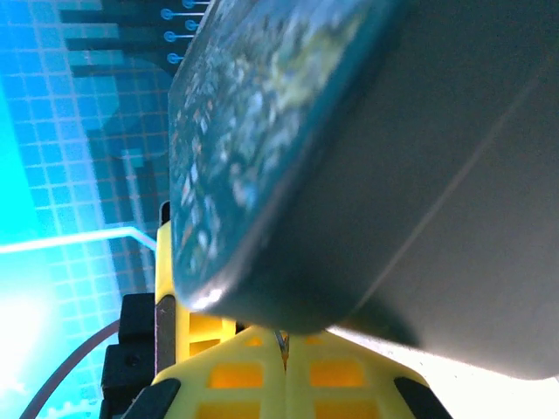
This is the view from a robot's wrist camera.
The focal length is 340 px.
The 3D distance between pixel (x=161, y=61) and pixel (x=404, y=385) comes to 67.5 cm.
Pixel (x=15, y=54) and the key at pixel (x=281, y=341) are 70.8 cm apart.
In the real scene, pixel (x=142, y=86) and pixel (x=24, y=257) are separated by 37.5 cm, point to point.
